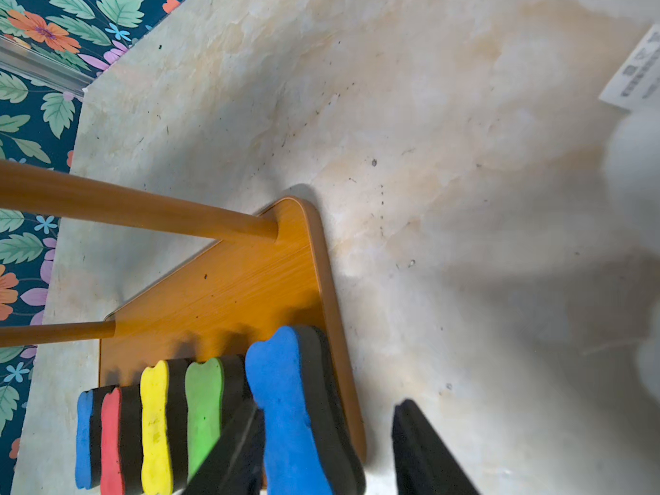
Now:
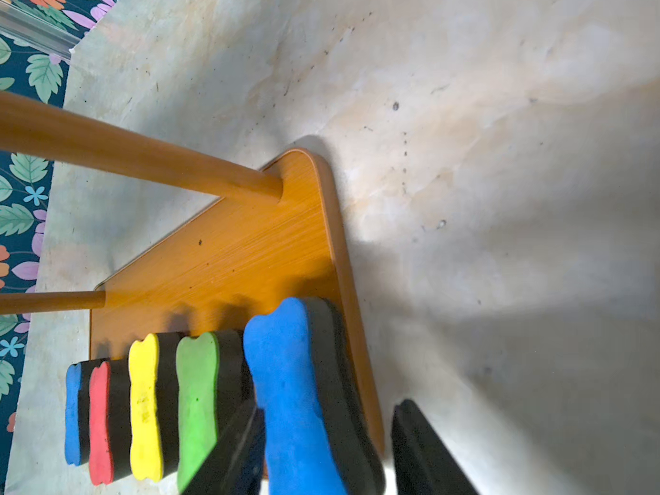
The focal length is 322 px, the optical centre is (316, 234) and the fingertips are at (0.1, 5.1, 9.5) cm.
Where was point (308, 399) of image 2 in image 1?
[300, 412]
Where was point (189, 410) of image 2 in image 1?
[197, 428]
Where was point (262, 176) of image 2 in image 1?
[260, 220]
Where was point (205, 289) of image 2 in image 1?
[210, 319]
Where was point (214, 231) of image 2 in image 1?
[218, 266]
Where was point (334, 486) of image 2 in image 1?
[321, 486]
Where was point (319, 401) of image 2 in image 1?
[309, 413]
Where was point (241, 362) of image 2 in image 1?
[243, 383]
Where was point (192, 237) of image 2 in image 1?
[198, 272]
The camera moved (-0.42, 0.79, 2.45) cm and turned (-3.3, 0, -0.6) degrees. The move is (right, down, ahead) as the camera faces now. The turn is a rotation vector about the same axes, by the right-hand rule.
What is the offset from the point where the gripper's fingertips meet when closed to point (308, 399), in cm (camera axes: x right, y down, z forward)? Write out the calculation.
Same point in image 1: (300, 412)
Lens distortion: small, but non-square pixels can throw off triangulation
Estimated depth ≈ 10.8 cm
Right of the camera ≈ -0.3 cm
Down from the camera ≈ 5.2 cm
Offset = (right, down, depth) − fingertips = (-0.3, 5.2, 10.8) − (0.1, 5.1, 9.5) = (-0.4, 0.1, 1.3) cm
Would closing now pinch that exact spot? maybe
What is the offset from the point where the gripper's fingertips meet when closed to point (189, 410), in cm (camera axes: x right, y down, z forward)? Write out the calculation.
Same point in image 1: (197, 428)
Lens distortion: small
Without the rotation = (197, 428) rotated by (3.3, 0, 0.6) degrees = (199, 402)
Shift in x = 199 − 189 = 10 px
Pixels from centre = 199 − 316 = -117 px
Depth = (focal length × move right − pixels from centre × move ahead) ÷ shift = (322 × (-0.42) − (-117) × 2.45) ÷ 10 = (-135.24 − (-286.65)) ÷ 10 = 151.41 ÷ 10 = 15.1 cm
Right of the camera ≈ -6.1 cm
Down from the camera ≈ 7.7 cm
Offset = (right, down, depth) − fingertips = (-6.1, 7.7, 15.1) − (0.1, 5.1, 9.5) = (-6.2, 2.6, 5.6) cm
Would closing now pinch that exact spot? no
